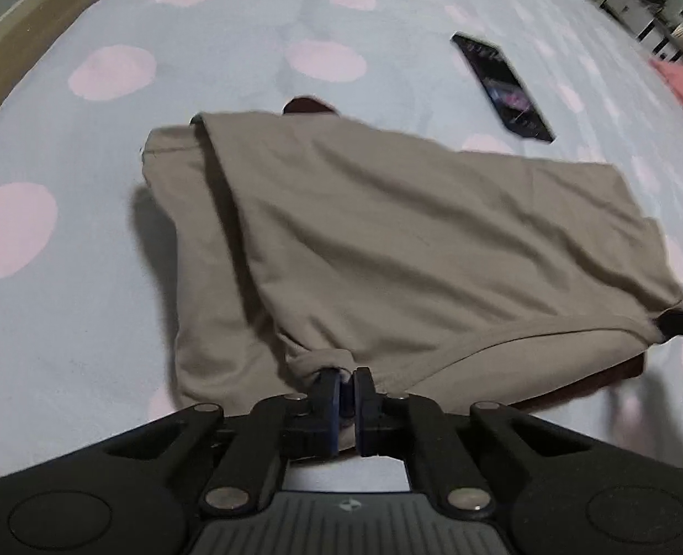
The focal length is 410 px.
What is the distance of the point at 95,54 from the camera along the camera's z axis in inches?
10.16

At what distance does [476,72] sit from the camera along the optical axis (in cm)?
39.7

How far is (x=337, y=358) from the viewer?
0.163 m

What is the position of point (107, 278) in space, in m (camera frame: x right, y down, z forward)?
(-0.127, 0.000, 0.198)

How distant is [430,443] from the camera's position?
0.258ft

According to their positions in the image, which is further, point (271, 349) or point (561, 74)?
point (561, 74)

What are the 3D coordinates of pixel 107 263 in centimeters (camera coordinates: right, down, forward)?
(-12.9, -0.8, 20.1)

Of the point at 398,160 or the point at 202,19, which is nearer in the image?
the point at 398,160

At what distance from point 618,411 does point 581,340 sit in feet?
0.427

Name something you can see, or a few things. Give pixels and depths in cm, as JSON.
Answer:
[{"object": "taupe garment", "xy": [403, 243], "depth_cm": 20.1}, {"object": "bed", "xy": [44, 94], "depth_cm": 22.9}]

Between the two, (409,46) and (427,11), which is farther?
(427,11)

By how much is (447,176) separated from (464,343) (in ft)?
0.339

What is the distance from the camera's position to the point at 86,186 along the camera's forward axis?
214mm

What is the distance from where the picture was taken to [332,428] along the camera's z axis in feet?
0.328

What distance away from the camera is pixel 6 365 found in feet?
0.523

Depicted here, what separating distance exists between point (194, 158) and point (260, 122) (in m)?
0.039

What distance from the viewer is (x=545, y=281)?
0.760 ft

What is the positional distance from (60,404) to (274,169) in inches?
6.32
